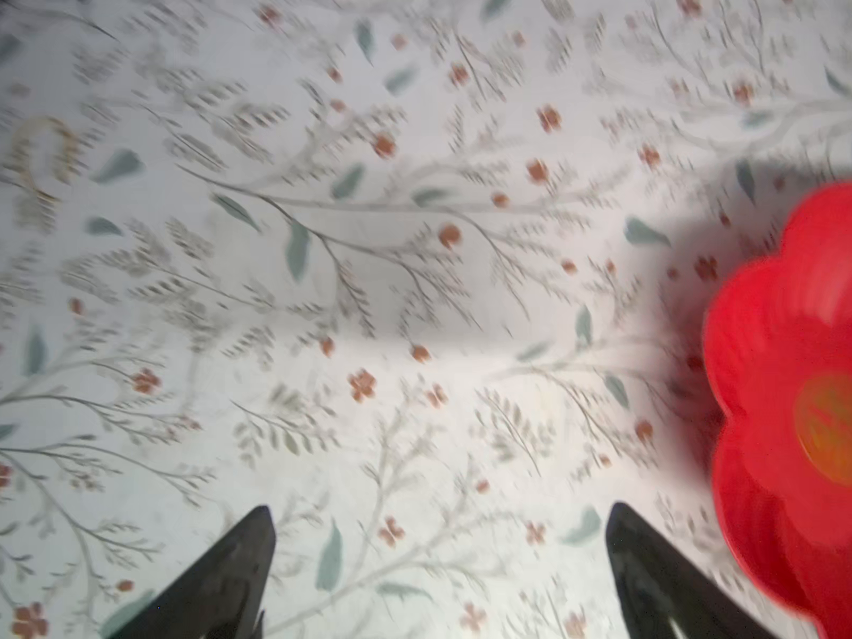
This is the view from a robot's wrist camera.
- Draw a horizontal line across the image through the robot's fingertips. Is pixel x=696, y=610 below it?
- Yes
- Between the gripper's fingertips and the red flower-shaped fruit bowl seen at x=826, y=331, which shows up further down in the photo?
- The gripper's fingertips
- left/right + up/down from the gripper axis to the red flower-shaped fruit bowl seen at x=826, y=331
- 9.9 in right; 0.9 in down
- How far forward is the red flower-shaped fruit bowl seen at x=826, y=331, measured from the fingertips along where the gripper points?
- Approx. 5.4 in
